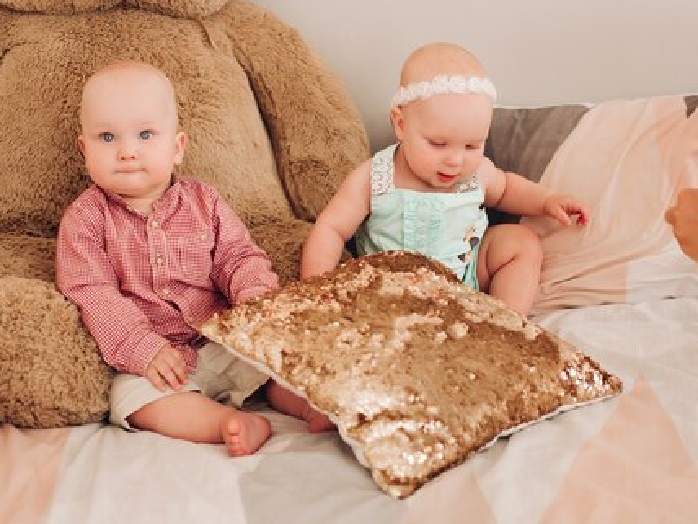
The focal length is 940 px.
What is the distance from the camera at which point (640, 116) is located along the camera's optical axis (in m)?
1.66

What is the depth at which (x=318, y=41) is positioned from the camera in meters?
1.87

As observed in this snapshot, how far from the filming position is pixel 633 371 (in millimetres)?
1310

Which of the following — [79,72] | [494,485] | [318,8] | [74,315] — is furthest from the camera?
[318,8]

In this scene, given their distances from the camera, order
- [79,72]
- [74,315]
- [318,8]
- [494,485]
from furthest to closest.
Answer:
[318,8]
[79,72]
[74,315]
[494,485]

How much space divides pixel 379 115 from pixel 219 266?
0.59 m

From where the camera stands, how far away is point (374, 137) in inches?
74.8

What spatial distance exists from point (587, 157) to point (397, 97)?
37cm

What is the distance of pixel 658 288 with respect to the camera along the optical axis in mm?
1550

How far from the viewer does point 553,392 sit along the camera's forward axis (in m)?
1.20

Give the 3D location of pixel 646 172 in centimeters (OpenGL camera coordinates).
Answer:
(52, 16, -161)

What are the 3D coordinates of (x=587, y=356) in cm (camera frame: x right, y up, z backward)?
(33, -13, -129)

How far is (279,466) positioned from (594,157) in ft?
2.77

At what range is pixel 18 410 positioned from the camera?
124cm

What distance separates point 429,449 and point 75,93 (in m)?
0.87

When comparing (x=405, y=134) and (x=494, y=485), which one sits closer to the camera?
(x=494, y=485)

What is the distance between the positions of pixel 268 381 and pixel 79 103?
0.58 metres

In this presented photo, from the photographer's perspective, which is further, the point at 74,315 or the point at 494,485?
the point at 74,315

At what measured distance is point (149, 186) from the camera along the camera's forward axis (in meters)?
1.41

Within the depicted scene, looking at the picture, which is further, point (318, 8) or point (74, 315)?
point (318, 8)

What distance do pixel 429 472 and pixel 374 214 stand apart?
60 cm

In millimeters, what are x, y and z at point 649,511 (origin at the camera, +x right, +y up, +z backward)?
(320, -265, -993)

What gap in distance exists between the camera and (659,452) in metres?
1.10
